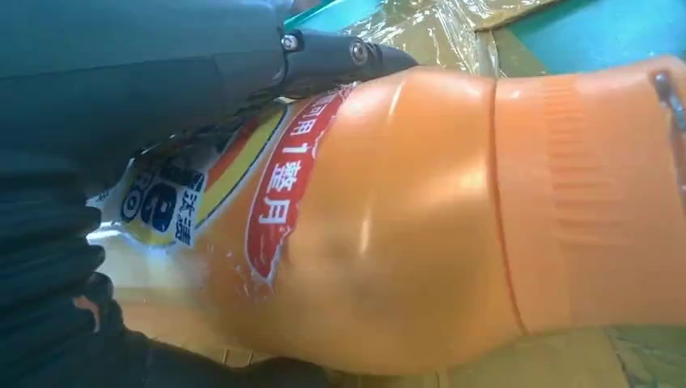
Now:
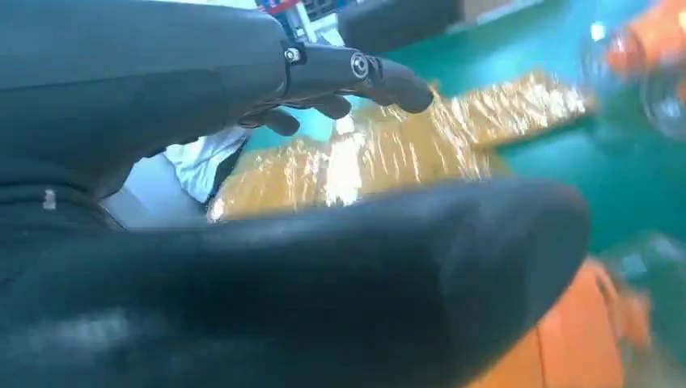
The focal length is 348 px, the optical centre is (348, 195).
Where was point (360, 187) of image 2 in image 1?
hidden
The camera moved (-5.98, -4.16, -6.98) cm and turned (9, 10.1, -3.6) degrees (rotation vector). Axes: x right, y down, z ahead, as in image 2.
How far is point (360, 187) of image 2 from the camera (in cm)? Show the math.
Same point in image 1: hidden, so can't triangulate
Depth ≈ 35.3 cm
